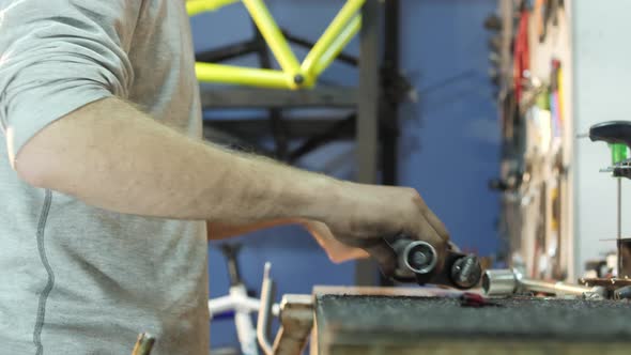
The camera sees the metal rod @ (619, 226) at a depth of 108.2 cm.
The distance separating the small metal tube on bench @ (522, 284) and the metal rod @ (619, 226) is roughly 11.4 cm.
